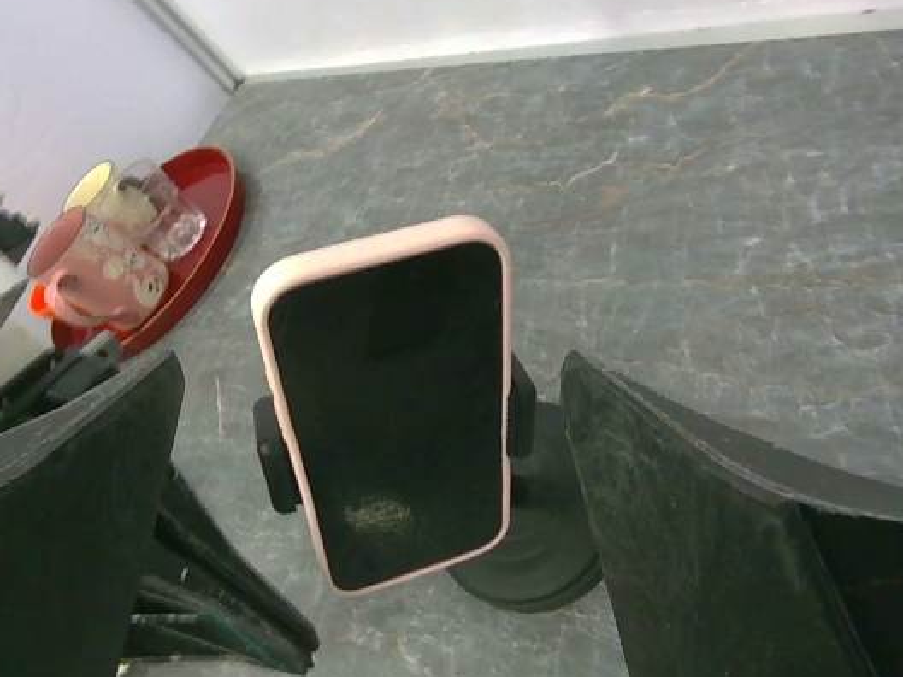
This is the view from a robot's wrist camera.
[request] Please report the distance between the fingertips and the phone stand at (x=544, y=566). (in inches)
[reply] approx. 9.5 in
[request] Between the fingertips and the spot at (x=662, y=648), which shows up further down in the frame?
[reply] the spot at (x=662, y=648)
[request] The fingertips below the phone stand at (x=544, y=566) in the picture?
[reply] no
